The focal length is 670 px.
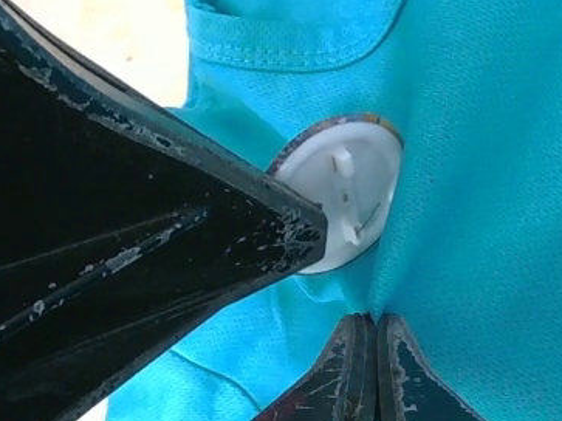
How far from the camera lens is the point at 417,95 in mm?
159

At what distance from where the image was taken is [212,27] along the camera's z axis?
0.647 feet

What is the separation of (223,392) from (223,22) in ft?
0.349

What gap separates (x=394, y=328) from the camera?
0.418ft

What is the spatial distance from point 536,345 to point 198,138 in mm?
88

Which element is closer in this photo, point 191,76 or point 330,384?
point 330,384

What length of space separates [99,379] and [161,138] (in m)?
0.045

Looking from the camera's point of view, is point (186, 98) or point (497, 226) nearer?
point (497, 226)

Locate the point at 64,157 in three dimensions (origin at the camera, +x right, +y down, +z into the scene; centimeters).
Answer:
(-3.1, -0.8, 10.6)

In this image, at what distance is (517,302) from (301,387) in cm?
7.3

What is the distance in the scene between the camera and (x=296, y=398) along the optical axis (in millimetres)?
95

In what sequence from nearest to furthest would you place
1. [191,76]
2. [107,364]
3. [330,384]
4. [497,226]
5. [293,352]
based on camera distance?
[330,384]
[107,364]
[497,226]
[293,352]
[191,76]

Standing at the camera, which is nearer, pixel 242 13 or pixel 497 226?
pixel 497 226

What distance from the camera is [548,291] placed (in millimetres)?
147

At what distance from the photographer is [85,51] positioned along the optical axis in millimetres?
248

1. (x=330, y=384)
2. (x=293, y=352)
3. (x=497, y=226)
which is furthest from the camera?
(x=293, y=352)

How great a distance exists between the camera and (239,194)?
0.130m

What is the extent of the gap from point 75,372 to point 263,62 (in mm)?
101

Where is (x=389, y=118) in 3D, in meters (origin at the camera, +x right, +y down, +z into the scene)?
(0.027, -0.023, 0.167)

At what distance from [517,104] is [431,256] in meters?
0.041

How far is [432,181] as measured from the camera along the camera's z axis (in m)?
0.156

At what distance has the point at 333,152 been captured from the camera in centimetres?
15.0

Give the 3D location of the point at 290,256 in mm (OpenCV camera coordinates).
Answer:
(3, 10, 150)
